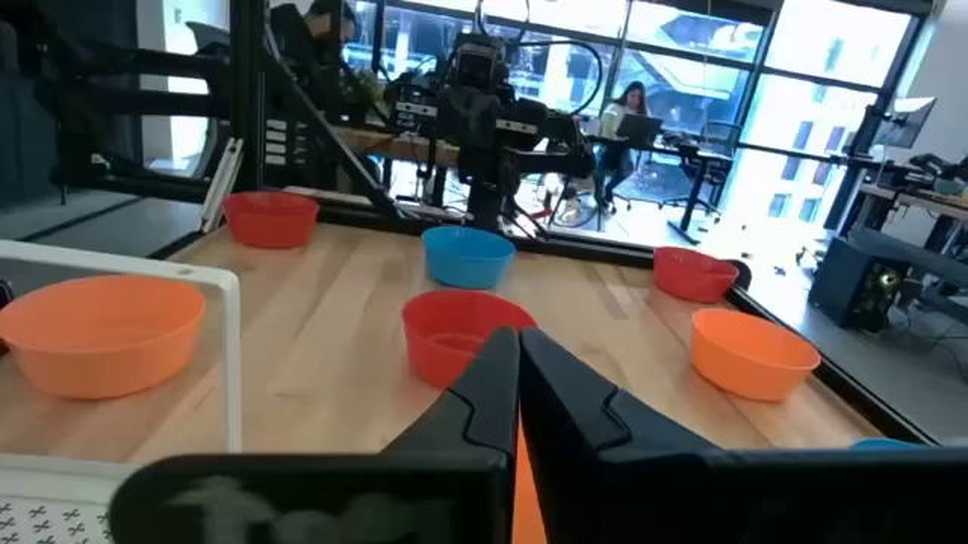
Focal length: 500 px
The fingertips will meet the orange bowl at 758,375 after a gripper-frame move of 24.1 cm right, 19.3 cm down and 29.0 cm forward.
